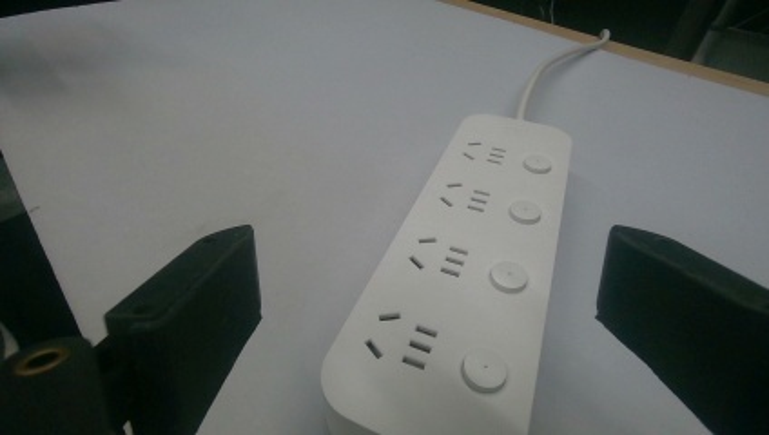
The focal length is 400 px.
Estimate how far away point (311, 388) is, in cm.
15.5
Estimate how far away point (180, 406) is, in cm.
6.3
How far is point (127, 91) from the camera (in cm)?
33.5
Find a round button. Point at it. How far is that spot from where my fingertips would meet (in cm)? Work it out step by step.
Where the fingertips would meet: pixel (415, 240), depth ≈ 11.2 cm
Round button: pixel (485, 368), depth ≈ 12.8 cm
Ahead = object depth - fingertip depth = 12.8 - 11.2 = 1.6 cm
Right of the fingertips ≈ 2.4 cm
Down from the fingertips ≈ 4.3 cm
Straight-line distance = sqrt(ahead^2 + right^2 + down^2) = sqrt(1.6^2 + 2.4^2 + 4.3^2) = 5.2 cm
